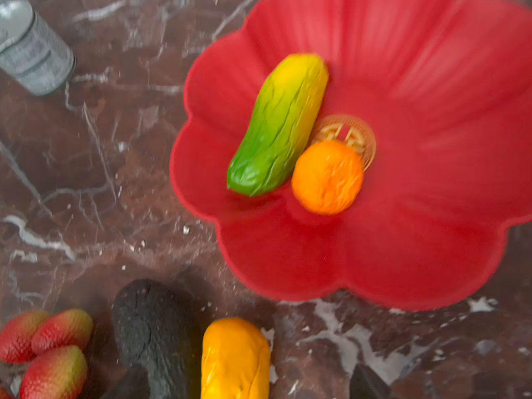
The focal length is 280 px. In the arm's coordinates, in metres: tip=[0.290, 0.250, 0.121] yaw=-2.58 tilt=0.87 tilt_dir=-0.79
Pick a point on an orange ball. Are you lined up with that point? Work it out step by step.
Orange ball: pixel (328, 167)
Spot straight below the gripper: (285, 355)
Offset right in the image: about 0.042 m
Offset up in the image: about 0.107 m
Image right, in the arm's axes = (cos(yaw), sin(yaw)) = (cos(-2.58), sin(-2.58)) = (-0.846, -0.533)
Image up, in the arm's axes = (-sin(yaw), cos(yaw)) = (0.533, -0.846)
Move = offset right * image right + offset up * image up = 0.042 * (-0.846, -0.533) + 0.107 * (0.533, -0.846) = (0.021, -0.113) m
Target = tip + move = (0.290, 0.250) + (0.021, -0.113) = (0.311, 0.137) m
Length of the move = sqrt(0.021^2 + (-0.113)^2) = 0.115 m
Lined up (within 0.02 m)? 0.115 >= 0.02, so no
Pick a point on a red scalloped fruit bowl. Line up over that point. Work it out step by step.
Red scalloped fruit bowl: pixel (441, 60)
Spot straight below the gripper: (285, 355)
Offset right in the image: about 0.137 m
Offset up in the image: about 0.195 m
Image right, in the arm's axes = (cos(yaw), sin(yaw)) = (cos(-2.58), sin(-2.58)) = (-0.846, -0.533)
Image up, in the arm's axes = (-sin(yaw), cos(yaw)) = (0.533, -0.846)
Move = offset right * image right + offset up * image up = 0.137 * (-0.846, -0.533) + 0.195 * (0.533, -0.846) = (-0.012, -0.238) m
Target = tip + move = (0.290, 0.250) + (-0.012, -0.238) = (0.278, 0.012) m
Length of the move = sqrt((-0.012)^2 + (-0.238)^2) = 0.238 m
Lined up to begin with (within 0.02 m)? 0.238 >= 0.02, so no
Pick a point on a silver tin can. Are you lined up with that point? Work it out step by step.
Silver tin can: pixel (21, 42)
Spot straight below the gripper: (285, 355)
Offset right in the image: about -0.260 m
Offset up in the image: about 0.292 m
Image right, in the arm's axes = (cos(yaw), sin(yaw)) = (cos(-2.58), sin(-2.58)) = (-0.846, -0.533)
Image up, in the arm's axes = (-sin(yaw), cos(yaw)) = (0.533, -0.846)
Move = offset right * image right + offset up * image up = -0.260 * (-0.846, -0.533) + 0.292 * (0.533, -0.846) = (0.376, -0.108) m
Target = tip + move = (0.290, 0.250) + (0.376, -0.108) = (0.666, 0.142) m
Length of the move = sqrt(0.376^2 + (-0.108)^2) = 0.391 m
Lined up (within 0.02 m)? 0.391 >= 0.02, so no
